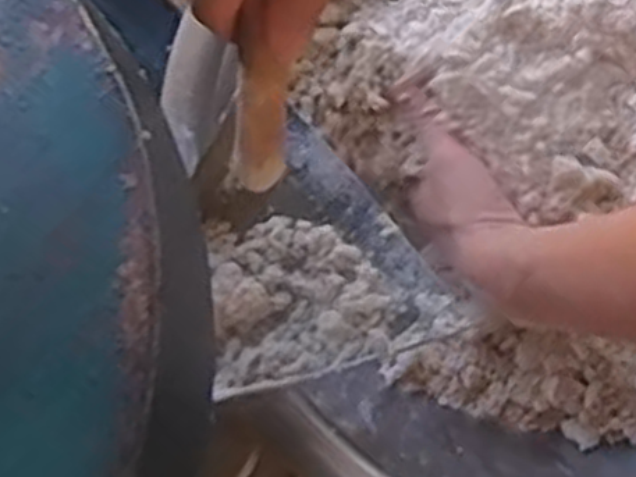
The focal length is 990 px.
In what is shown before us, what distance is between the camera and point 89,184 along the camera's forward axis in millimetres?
240

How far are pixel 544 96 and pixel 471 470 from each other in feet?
0.72

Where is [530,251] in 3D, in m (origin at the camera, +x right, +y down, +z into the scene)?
(0.112, 0.007, 0.511)

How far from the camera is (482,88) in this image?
570 mm

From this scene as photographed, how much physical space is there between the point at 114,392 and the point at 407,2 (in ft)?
1.39

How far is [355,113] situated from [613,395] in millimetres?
238

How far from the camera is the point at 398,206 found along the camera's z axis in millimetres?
661

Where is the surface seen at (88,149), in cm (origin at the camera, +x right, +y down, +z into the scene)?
(-4.9, -2.1, 24.2)

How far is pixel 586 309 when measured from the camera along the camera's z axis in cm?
46.4

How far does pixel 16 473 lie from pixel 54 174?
6.4 cm

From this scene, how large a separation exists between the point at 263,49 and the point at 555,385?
298mm

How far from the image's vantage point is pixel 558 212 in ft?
1.87

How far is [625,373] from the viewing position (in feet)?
1.92

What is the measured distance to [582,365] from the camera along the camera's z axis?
602 millimetres

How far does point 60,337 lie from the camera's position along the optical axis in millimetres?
233

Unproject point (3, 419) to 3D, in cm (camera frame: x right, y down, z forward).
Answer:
(-6.2, 3.7, 23.0)

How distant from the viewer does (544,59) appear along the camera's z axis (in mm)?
571
